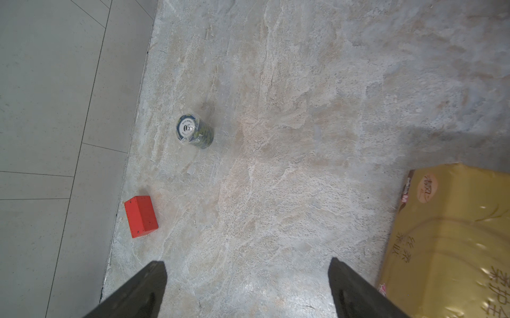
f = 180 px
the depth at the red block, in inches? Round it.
11
